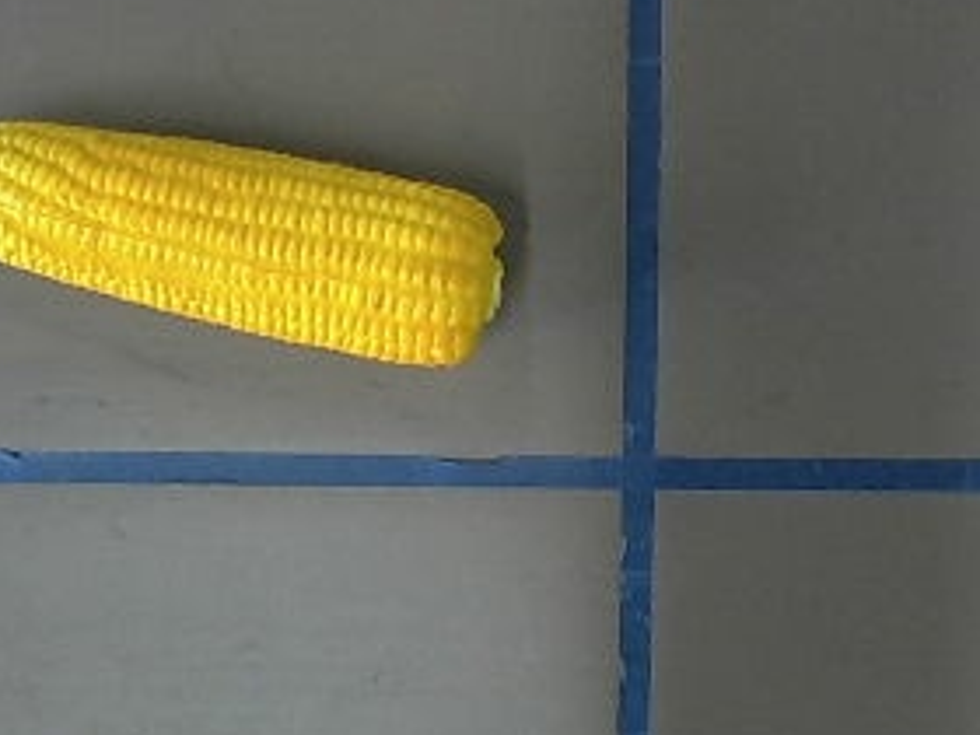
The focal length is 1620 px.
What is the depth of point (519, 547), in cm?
48.7
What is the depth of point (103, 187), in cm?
43.8
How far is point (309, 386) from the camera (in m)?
0.485
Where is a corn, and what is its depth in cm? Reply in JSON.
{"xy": [323, 253], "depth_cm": 43.5}
